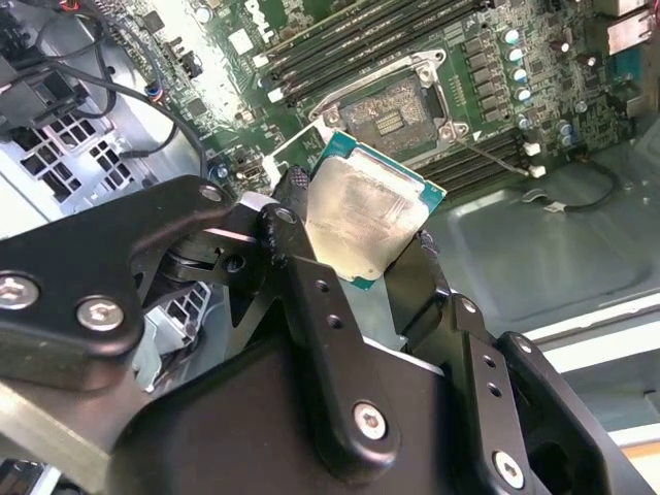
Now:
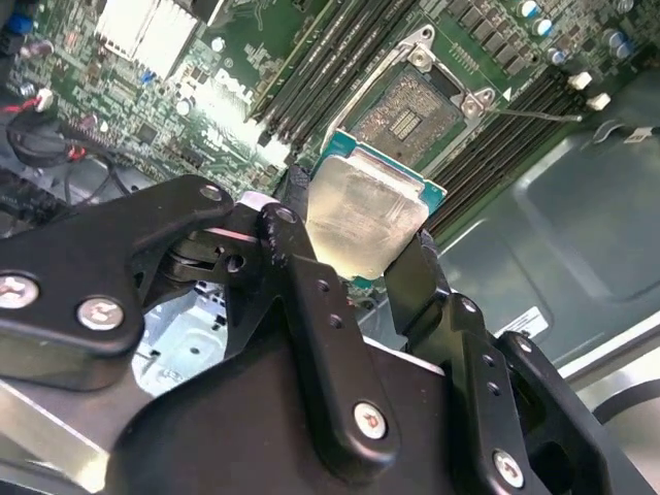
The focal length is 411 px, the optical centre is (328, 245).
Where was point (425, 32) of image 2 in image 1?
[438, 54]
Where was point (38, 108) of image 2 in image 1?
out of view
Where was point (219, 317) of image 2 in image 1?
hidden
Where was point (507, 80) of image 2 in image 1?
[481, 124]
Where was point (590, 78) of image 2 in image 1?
[539, 150]
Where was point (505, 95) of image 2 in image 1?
[475, 135]
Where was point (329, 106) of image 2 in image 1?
[334, 78]
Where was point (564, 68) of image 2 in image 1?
[525, 134]
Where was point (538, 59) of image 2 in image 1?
[509, 118]
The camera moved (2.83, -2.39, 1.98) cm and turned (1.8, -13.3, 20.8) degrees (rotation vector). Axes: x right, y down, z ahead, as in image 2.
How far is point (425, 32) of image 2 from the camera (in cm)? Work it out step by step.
Match in image 1: (438, 54)
Lens distortion: small
With the camera's turn undone = (438, 54) rotated by (-1.8, 13.3, -20.8) degrees = (463, 11)
Parallax in x = 463 - 425 = 38 px
Pixels from centre = 463 - 328 = 135 px
Depth = (focal length * move right - pixels from centre * move ahead) / parallax = (411 * 2.83 - 135 * 1.98) / 38 = (1163.13 - 267.3) / 38 = 895.83 / 38 = 23.6 cm
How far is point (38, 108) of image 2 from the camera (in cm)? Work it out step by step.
Match in image 1: out of view, so can't triangulate
Estimated depth: about 25.9 cm
